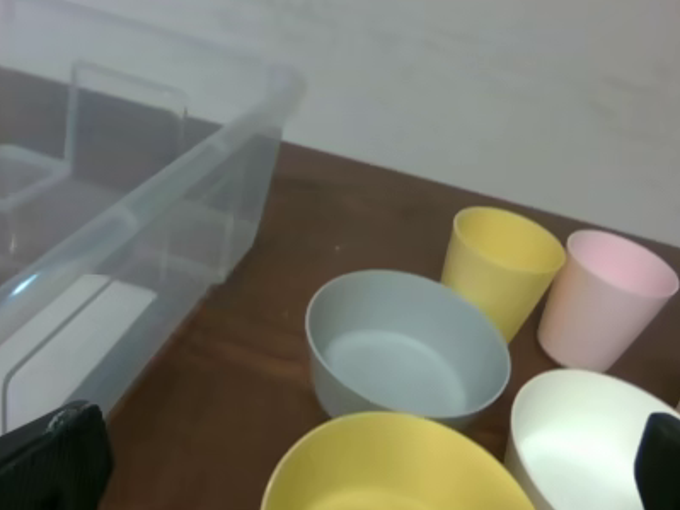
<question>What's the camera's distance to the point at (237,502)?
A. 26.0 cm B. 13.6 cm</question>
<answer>A.</answer>
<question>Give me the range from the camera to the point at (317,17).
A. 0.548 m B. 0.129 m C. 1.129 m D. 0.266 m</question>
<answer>A.</answer>
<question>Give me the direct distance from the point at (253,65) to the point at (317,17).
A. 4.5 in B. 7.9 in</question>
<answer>B.</answer>
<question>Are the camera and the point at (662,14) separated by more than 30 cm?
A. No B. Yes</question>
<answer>B.</answer>
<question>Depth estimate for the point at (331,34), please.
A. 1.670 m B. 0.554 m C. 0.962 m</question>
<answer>B.</answer>
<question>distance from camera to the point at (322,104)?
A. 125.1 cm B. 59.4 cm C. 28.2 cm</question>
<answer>B.</answer>
